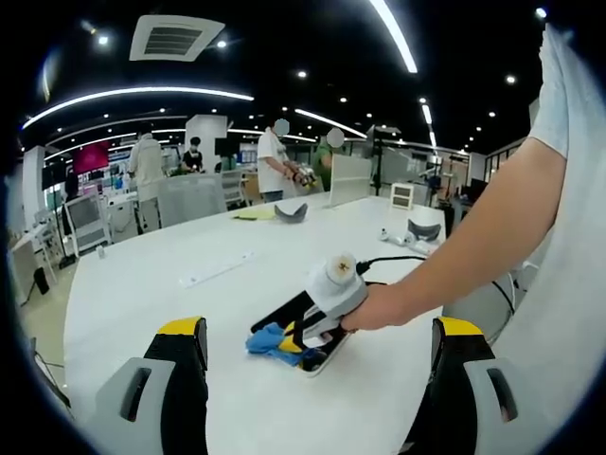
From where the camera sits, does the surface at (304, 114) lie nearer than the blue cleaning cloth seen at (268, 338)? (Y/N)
N.
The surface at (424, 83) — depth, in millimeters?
2692 millimeters.
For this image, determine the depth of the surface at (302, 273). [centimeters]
58.0 centimeters.
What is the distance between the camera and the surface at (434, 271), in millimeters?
198 millimeters.
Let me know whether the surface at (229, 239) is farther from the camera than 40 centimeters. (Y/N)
Y.
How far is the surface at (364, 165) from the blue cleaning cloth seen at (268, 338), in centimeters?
168.7 centimeters.
